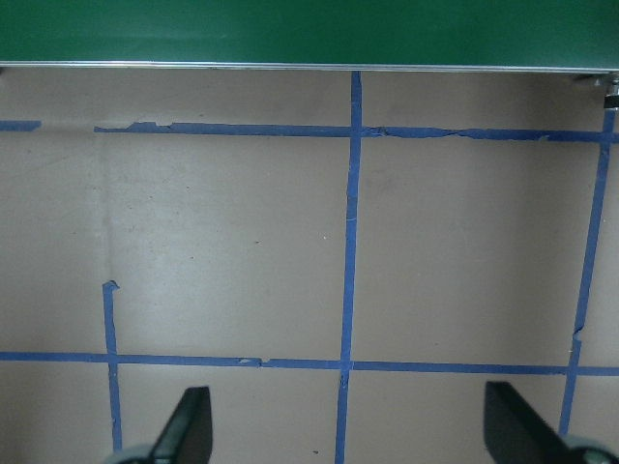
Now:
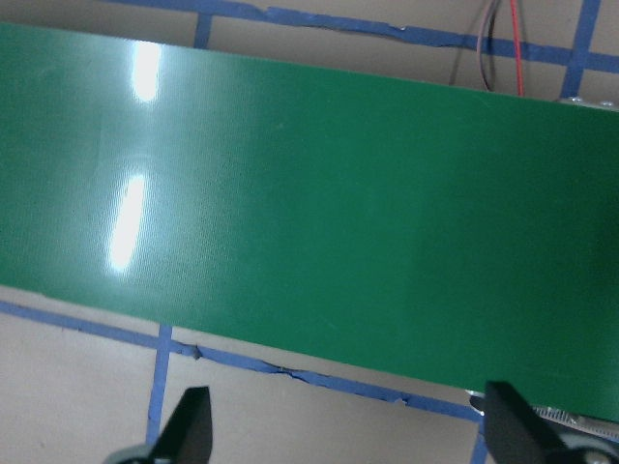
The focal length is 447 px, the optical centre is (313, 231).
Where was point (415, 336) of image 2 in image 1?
[586, 36]
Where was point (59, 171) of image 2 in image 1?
out of view
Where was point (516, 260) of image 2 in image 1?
out of view
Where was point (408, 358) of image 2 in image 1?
[584, 53]
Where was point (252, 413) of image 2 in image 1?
[431, 173]
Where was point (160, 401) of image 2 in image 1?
[355, 180]
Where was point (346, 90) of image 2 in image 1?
out of view
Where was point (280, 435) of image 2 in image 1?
[455, 186]
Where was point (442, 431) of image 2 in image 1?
[576, 155]
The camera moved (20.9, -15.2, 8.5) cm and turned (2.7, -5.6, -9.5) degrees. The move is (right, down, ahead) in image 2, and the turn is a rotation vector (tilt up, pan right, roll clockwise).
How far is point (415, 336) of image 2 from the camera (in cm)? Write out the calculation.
In image 1: (586, 36)
Lens distortion: small
With the camera's turn undone = (586, 36) rotated by (-2.7, 5.6, 9.5) degrees = (673, 101)
Shift in x = 673 - 415 = 258 px
Pixels from centre = 673 - 313 = 360 px
Depth = (focal length × move right - pixels from centre × move ahead) / shift = (447 × 20.9 - 360 × 8.5) / 258 = (9342.3 - 3060) / 258 = 6282.3 / 258 = 24.4 cm
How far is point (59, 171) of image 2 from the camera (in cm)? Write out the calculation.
In image 1: out of view, so can't triangulate
Depth ≈ 25.9 cm
